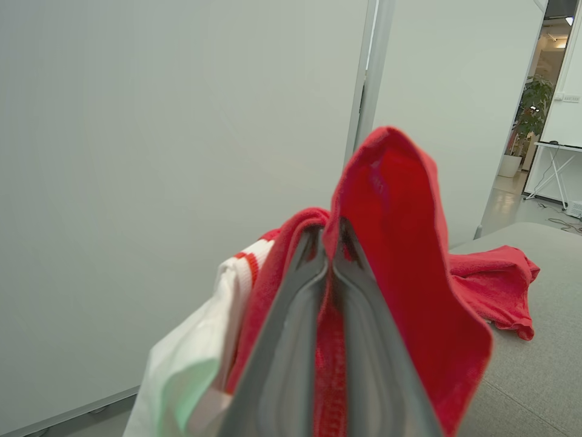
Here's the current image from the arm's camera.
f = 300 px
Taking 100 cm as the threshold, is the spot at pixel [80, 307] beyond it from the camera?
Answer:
No
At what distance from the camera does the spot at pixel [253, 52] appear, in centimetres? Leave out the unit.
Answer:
50.9
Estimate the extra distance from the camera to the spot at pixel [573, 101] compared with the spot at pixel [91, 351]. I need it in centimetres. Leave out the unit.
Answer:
228.2
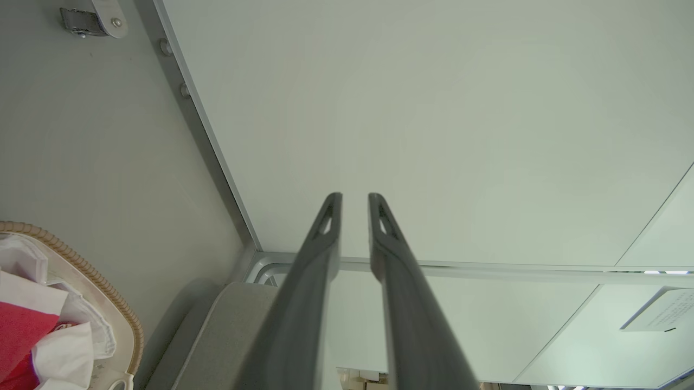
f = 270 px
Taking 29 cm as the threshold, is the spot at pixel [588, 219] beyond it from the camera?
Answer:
Yes
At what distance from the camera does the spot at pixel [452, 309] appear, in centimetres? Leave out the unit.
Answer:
90.5
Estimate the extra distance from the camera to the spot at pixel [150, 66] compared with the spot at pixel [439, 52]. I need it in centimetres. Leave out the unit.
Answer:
7.9
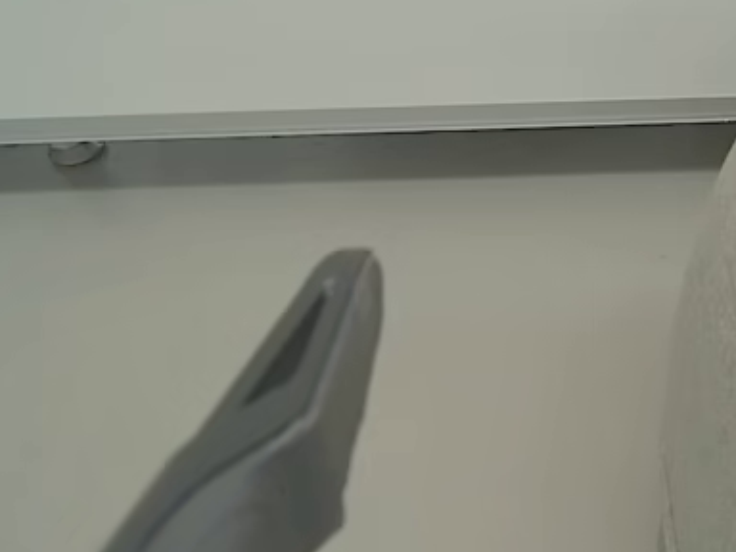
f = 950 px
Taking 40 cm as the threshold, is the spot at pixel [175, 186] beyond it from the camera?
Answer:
Yes
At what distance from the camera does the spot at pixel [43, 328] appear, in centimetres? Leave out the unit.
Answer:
61.6
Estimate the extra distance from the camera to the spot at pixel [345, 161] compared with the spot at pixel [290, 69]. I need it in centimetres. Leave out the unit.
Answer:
10.2
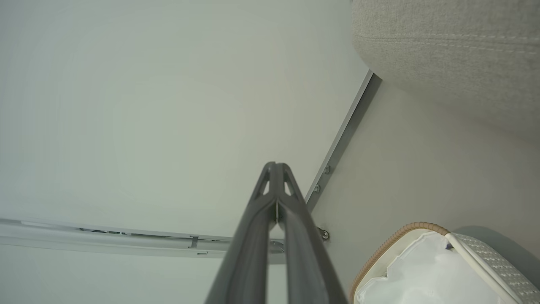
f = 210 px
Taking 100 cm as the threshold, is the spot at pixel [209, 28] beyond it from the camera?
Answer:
No
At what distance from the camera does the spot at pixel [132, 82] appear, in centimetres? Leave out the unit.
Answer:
53.2
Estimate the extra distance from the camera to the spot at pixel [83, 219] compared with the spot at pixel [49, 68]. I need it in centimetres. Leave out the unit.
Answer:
23.9
